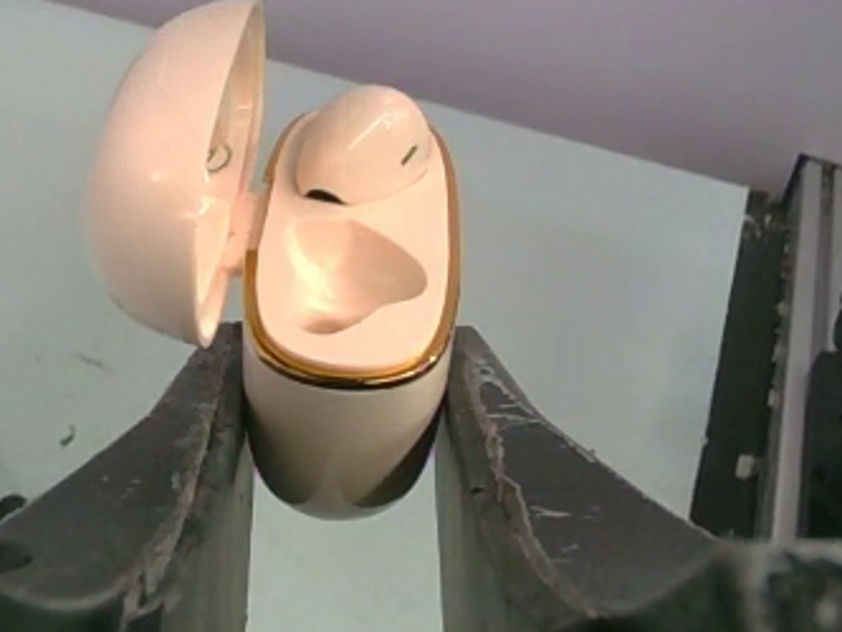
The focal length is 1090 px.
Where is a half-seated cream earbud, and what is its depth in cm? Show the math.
Position in the image: (362, 163)
Opposite edges: (299, 145), (433, 145)
Apparent size = 433 - 299 = 134 px
Physical size ≈ 1.6 cm
Distance from the camera = focal length * physical size / apparent size = 1090 * 1.6 / 134 = 13.0 cm
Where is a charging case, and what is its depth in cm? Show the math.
Position in the image: (347, 266)
Opposite edges: (143, 54), (437, 412)
Apparent size = sqrt((437 - 143)^2 + (412 - 54)^2) = 463 px
Physical size ≈ 4.8 cm
Distance from the camera = focal length * physical size / apparent size = 1090 * 4.8 / 463 = 11.3 cm
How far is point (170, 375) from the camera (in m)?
0.491
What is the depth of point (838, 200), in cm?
67.4
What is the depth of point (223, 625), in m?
0.093
